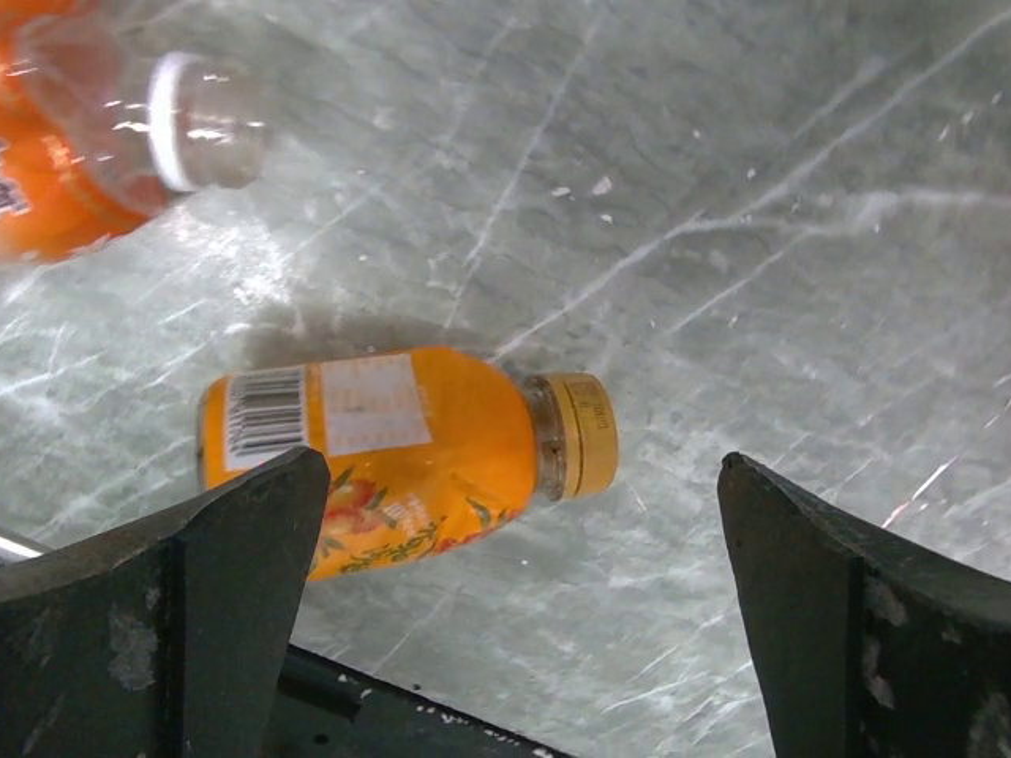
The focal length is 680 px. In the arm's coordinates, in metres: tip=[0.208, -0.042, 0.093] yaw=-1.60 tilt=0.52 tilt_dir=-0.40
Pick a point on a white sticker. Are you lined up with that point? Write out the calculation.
White sticker: pixel (370, 390)
Spot straight below the gripper: (489, 368)
Gap right in the picture ≈ -0.033 m
Gap up in the picture ≈ 0.000 m
Picture right, in the arm's axes = (cos(yaw), sin(yaw)) = (cos(-1.60), sin(-1.60)) = (-0.029, -1.000)
Picture up, in the arm's axes = (-sin(yaw), cos(yaw)) = (1.000, -0.029)
Move = gap right · picture right + gap up · picture up = -0.033 · (-0.029, -1.000) + 0.000 · (1.000, -0.029) = (0.001, 0.033) m
New position = tip + move = (0.208, -0.042) + (0.001, 0.033) = (0.209, -0.009) m
Length of the move = √(0.001² + 0.033²) = 0.033 m
Lined up (within 0.02 m)? 0.033 ≥ 0.02, so no
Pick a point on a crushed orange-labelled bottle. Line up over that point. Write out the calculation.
Crushed orange-labelled bottle: pixel (444, 441)
Spot straight below the gripper: (489, 368)
Gap right in the picture ≈ -0.015 m
Gap up in the picture ≈ -0.012 m
Picture right, in the arm's axes = (cos(yaw), sin(yaw)) = (cos(-1.60), sin(-1.60)) = (-0.029, -1.000)
Picture up, in the arm's axes = (-sin(yaw), cos(yaw)) = (1.000, -0.029)
Move = gap right · picture right + gap up · picture up = -0.015 · (-0.029, -1.000) + (-0.012) · (1.000, -0.029) = (-0.012, 0.015) m
New position = tip + move = (0.208, -0.042) + (-0.012, 0.015) = (0.196, -0.027) m
Length of the move = √((-0.012)² + 0.015²) = 0.019 m
Lined up before the move (within 0.02 m)? 0.019 < 0.02, so yes
